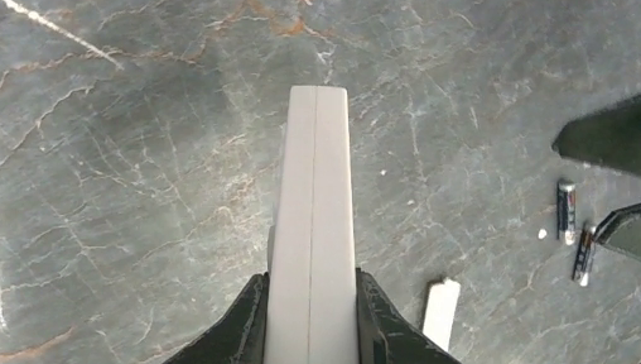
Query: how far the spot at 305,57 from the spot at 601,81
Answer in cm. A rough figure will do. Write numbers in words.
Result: twenty-one centimetres
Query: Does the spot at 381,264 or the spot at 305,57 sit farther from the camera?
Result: the spot at 381,264
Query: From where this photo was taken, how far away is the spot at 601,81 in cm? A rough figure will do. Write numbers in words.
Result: thirty-five centimetres
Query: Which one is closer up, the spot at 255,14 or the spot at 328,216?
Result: the spot at 328,216
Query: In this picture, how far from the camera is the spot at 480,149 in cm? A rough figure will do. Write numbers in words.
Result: thirty-two centimetres
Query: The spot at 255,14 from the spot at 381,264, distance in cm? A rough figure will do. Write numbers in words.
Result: fifteen centimetres
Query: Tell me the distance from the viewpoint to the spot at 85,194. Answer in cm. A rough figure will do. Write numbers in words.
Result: twenty-three centimetres
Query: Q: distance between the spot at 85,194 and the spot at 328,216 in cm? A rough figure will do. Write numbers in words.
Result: fourteen centimetres
